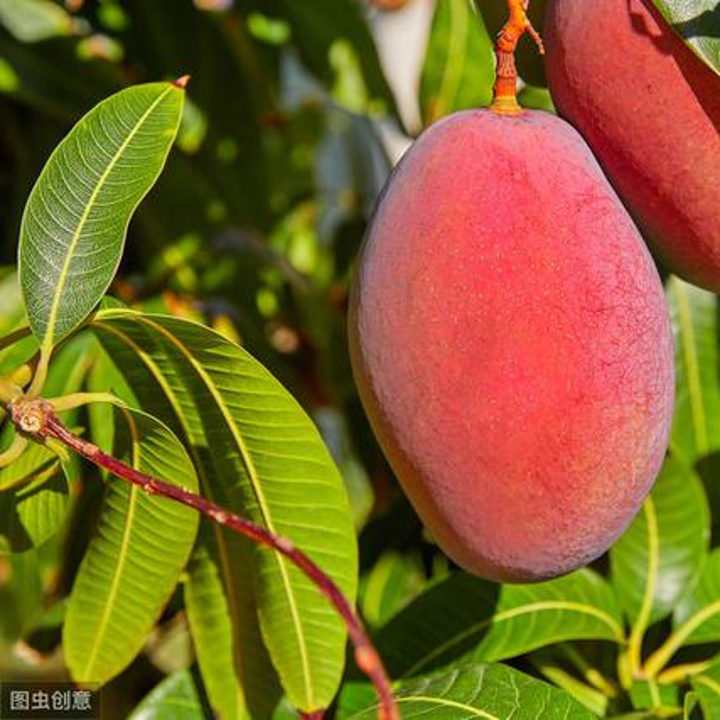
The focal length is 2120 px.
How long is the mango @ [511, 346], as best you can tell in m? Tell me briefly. 0.119 m.
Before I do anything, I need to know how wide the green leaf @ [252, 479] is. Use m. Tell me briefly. Close to 0.035 m.
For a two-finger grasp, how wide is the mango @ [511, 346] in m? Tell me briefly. Something like 0.080 m.
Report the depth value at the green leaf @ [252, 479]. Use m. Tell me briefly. I'd say 0.593 m.
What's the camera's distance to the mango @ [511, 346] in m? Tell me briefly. I'd estimate 0.529 m.
